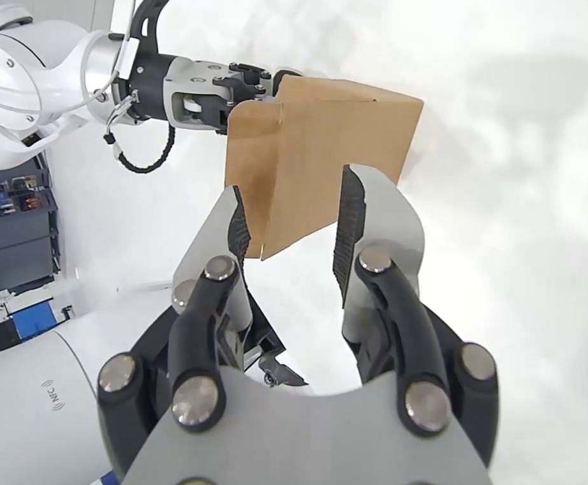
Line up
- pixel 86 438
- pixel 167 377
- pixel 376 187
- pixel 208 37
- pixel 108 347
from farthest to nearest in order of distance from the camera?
pixel 108 347 > pixel 86 438 > pixel 208 37 > pixel 376 187 > pixel 167 377

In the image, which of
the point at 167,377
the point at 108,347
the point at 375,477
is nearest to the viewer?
the point at 375,477

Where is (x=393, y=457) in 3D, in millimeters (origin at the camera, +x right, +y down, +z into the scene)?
(17, 37, 55)

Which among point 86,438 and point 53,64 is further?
point 86,438

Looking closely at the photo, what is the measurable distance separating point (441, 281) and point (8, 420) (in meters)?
0.496

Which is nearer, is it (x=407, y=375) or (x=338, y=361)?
(x=407, y=375)

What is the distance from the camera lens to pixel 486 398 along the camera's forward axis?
0.065 metres

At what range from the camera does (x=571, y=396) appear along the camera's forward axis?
22.0 cm

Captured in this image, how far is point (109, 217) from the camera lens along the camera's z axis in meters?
2.946

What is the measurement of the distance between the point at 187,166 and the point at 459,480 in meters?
0.501

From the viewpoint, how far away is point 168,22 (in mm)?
402

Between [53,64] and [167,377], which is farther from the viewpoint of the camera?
[53,64]

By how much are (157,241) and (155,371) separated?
2.520m

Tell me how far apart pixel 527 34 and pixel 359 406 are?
0.233 meters

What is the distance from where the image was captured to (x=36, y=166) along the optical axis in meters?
3.569

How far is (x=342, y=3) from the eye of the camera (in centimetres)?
23.3

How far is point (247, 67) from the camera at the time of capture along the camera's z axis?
0.849 feet

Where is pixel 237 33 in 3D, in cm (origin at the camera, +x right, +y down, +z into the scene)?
(-6.9, -24.0, 32.5)

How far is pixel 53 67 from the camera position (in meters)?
0.228

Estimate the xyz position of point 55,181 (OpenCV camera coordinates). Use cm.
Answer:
(-297.8, -75.2, 388.6)

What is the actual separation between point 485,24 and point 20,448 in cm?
61.3

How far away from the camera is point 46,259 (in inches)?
164.70

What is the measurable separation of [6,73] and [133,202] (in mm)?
2489
